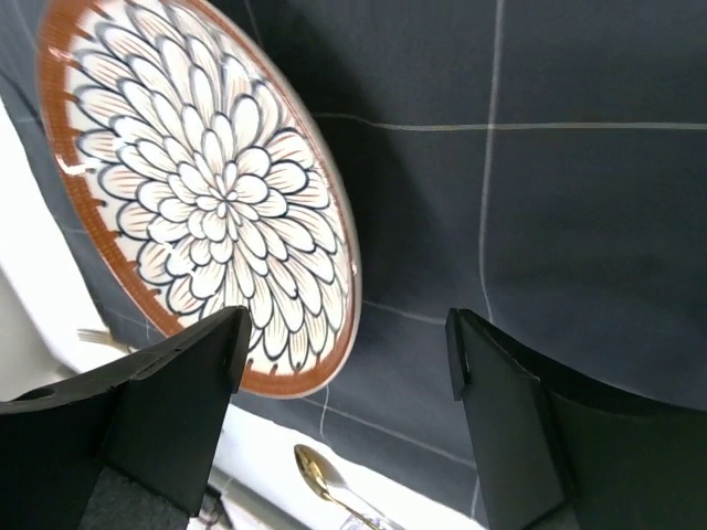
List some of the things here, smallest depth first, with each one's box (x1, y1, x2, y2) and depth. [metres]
brown white floral plate: [38, 0, 361, 398]; 0.226 m
gold spoon: [294, 444, 384, 530]; 0.336 m

